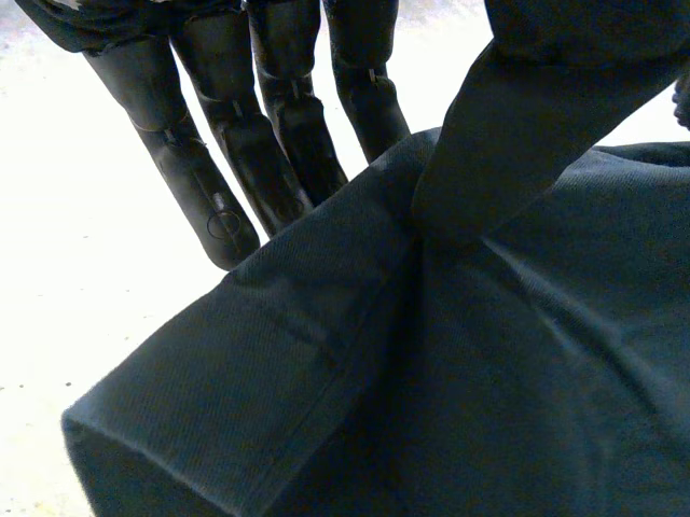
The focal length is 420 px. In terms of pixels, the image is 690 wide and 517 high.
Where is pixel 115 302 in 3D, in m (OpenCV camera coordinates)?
(-0.392, 0.068, 0.716)

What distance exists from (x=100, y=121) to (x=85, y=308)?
1.453 feet

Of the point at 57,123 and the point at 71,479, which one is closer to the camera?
the point at 71,479

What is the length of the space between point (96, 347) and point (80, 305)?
0.08 m

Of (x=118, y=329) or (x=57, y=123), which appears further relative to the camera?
(x=57, y=123)

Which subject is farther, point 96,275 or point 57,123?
point 57,123

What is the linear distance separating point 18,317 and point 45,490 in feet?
0.88

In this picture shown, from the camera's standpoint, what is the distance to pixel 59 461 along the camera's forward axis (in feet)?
1.93

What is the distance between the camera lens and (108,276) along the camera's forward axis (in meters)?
0.74

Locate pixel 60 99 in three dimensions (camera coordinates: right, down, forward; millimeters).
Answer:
(-621, -355, 913)

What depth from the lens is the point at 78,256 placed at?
2.449 ft

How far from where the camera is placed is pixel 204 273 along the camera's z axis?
0.77m

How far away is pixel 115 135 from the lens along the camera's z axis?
89.3 cm

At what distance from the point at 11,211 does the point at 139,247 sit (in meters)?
0.23

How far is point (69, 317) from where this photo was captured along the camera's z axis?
690 mm

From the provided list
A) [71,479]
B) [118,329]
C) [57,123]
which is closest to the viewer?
[71,479]

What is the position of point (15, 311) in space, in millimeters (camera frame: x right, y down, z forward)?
(-529, 80, 671)

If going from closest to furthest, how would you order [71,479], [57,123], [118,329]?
[71,479] → [118,329] → [57,123]

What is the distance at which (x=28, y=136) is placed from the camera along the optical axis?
0.85 m

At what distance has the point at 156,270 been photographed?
754mm

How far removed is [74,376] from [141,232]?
27.7 centimetres

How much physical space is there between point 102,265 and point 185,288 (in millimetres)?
153

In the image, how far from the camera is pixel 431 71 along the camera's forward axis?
1195mm
